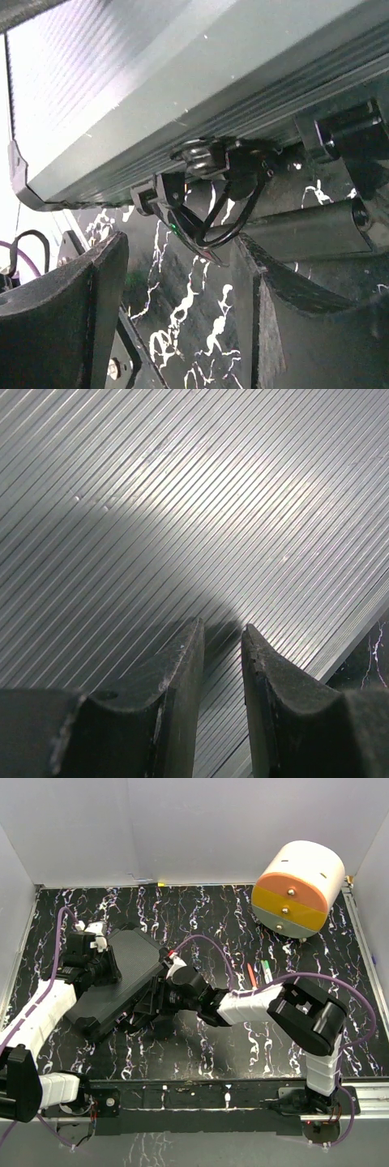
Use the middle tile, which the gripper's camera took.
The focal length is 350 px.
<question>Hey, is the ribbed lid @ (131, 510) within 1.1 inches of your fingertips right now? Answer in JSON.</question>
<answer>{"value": false}</answer>
